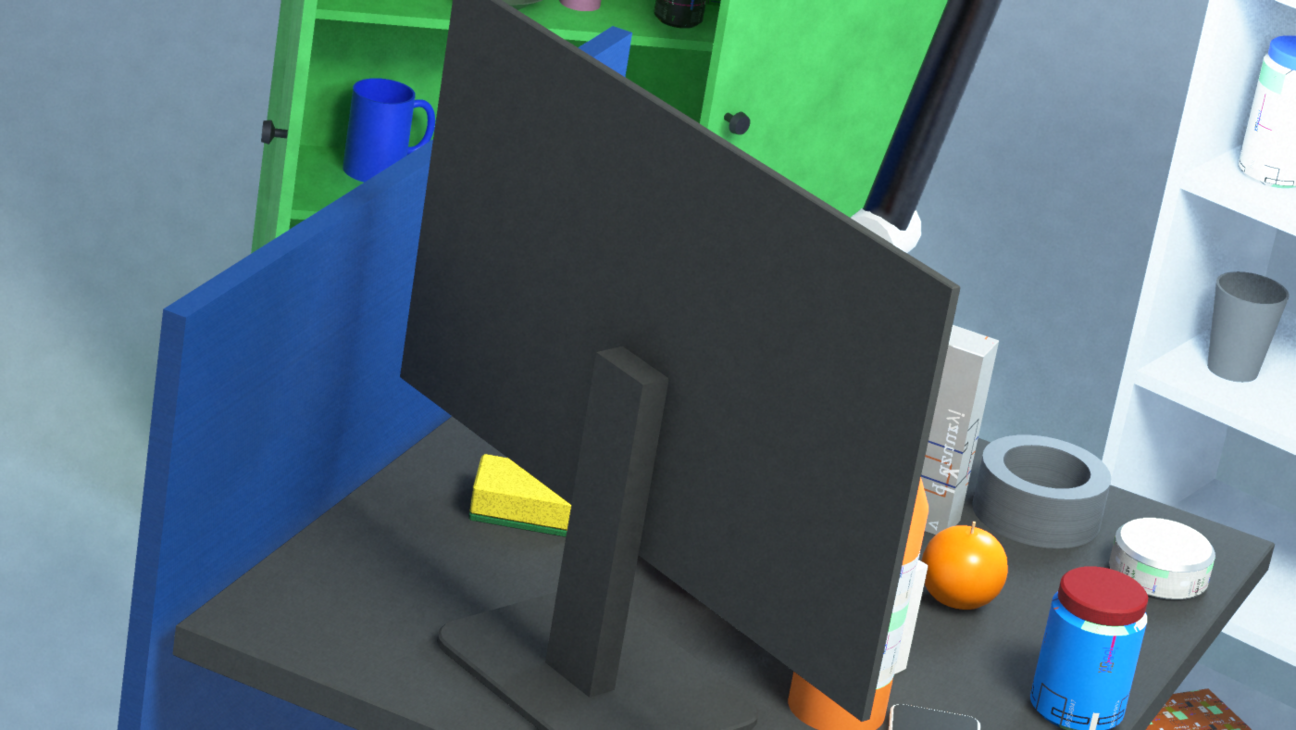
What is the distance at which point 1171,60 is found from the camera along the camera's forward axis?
6.550m

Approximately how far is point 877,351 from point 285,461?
628mm

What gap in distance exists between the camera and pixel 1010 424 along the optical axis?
5267 millimetres

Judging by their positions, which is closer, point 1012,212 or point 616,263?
point 616,263

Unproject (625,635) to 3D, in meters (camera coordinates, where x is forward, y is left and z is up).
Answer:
(3.092, 0.018, -0.211)

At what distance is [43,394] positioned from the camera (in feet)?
16.181

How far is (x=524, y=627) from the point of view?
3078 mm

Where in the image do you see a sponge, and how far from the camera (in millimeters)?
[516,499], 3223 millimeters

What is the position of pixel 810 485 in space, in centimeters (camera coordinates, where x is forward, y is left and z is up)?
(279.7, -11.5, -8.6)

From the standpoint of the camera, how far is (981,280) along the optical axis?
566.2 centimetres

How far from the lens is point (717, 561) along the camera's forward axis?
289.4 centimetres

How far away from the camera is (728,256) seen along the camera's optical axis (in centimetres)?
282.1

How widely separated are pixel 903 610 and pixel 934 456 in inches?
13.08

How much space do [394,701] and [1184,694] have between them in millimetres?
1868

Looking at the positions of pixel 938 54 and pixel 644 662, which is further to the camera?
pixel 938 54

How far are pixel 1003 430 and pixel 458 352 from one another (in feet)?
7.363

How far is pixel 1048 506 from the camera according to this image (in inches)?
131.02

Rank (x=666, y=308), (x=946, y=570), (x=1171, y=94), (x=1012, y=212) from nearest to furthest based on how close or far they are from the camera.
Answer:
(x=666, y=308), (x=946, y=570), (x=1012, y=212), (x=1171, y=94)
